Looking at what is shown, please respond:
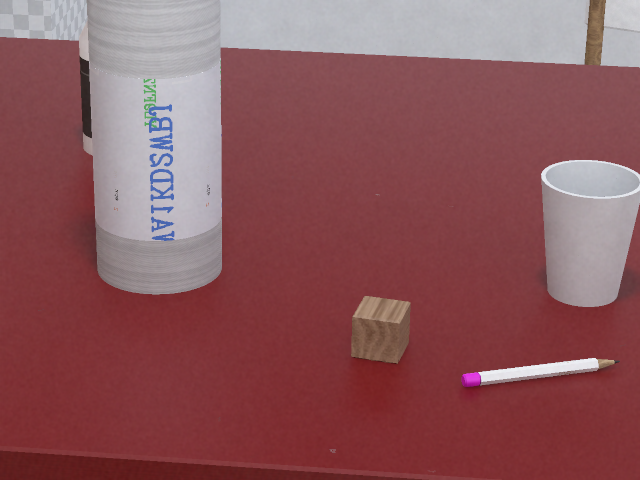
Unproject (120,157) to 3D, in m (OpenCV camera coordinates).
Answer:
(-0.132, -0.055, 1.129)

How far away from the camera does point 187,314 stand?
1.14 m

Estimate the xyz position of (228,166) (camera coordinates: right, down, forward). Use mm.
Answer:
(-74, -60, 1382)

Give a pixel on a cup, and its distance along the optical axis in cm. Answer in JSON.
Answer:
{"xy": [588, 228], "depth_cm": 112.7}

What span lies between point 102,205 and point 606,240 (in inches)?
13.41

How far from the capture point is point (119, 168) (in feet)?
3.72

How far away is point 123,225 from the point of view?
3.770 ft

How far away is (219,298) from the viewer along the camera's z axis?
1.16 m

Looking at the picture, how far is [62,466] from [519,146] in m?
0.59

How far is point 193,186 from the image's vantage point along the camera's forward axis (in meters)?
1.14

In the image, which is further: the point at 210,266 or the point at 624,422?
the point at 210,266

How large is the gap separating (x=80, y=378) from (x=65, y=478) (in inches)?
3.49

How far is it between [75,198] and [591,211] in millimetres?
417

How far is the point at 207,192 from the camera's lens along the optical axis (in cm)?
115.4

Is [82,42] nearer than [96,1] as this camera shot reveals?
No

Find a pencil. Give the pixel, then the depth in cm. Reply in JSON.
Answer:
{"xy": [535, 371], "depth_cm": 106.1}

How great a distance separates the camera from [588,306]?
3.800 ft

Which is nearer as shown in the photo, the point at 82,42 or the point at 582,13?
the point at 82,42

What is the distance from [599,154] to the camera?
1421 millimetres
